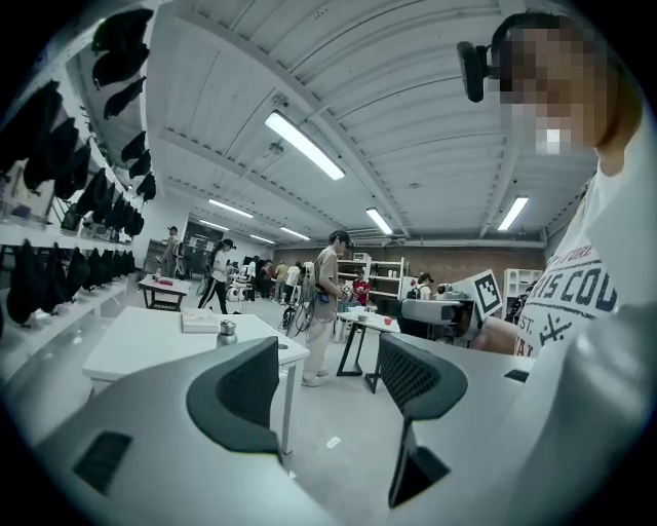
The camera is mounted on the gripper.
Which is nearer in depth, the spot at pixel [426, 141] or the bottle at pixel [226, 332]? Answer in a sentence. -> Comparing the spot at pixel [426, 141] with the bottle at pixel [226, 332], the nearer to the camera is the bottle at pixel [226, 332].
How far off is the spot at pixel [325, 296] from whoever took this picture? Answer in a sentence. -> From the viewpoint of this photo, the spot at pixel [325, 296] is 1.40 m away.
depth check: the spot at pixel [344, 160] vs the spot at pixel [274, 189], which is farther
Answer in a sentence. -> Of the spot at pixel [344, 160] and the spot at pixel [274, 189], the one with the larger depth is the spot at pixel [274, 189].
